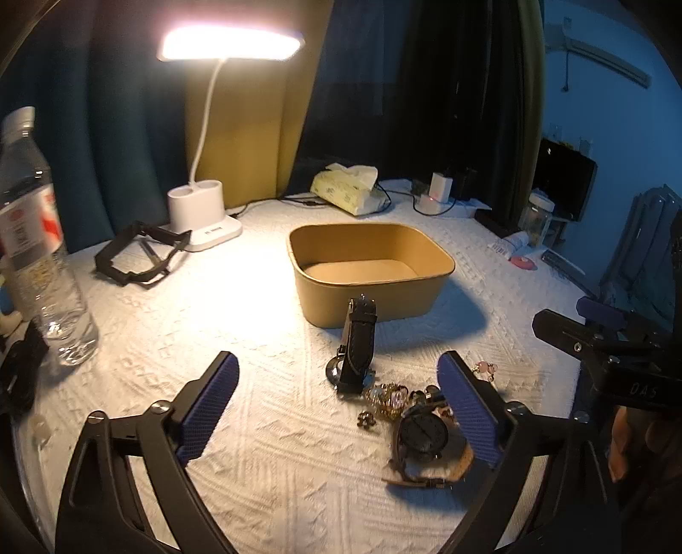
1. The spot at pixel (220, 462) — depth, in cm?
roughly 12.3 centimetres
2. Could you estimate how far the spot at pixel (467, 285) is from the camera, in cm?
roughly 32.2 centimetres
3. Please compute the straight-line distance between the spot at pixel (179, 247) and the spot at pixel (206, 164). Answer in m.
roughly 0.183 metres
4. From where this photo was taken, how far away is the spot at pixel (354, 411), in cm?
roughly 17.2 centimetres
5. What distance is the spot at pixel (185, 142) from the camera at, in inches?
roughly 13.6 inches
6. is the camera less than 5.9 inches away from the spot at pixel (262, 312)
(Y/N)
N
